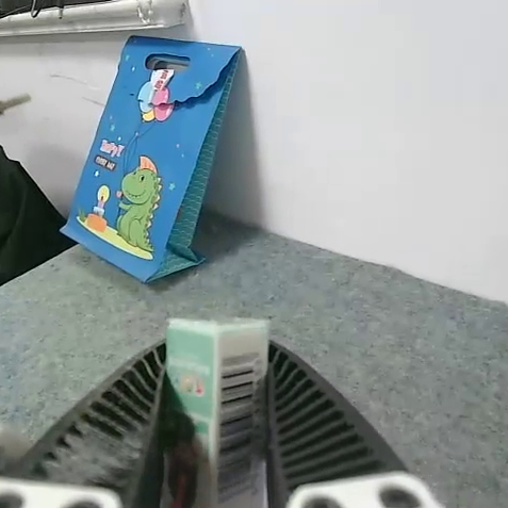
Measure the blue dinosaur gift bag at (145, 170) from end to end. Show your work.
Physical span ≈ 27.8 cm
Opposite edges: (127, 273), (170, 39)
Apparent span = √((170 - 127)² + (273 - 39)²) = 238 px
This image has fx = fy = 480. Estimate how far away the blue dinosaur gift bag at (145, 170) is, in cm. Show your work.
Distance = focal length × physical span / apparent span = 480 × 27.8 / 238 = 56.1 cm
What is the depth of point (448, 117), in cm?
39.2
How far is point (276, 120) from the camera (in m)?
0.517
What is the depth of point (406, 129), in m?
0.422
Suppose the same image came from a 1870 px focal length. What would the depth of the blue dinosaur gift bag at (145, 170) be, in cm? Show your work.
Distance = focal length × physical span / apparent span = 1870 × 27.8 / 238 = 218.4 cm
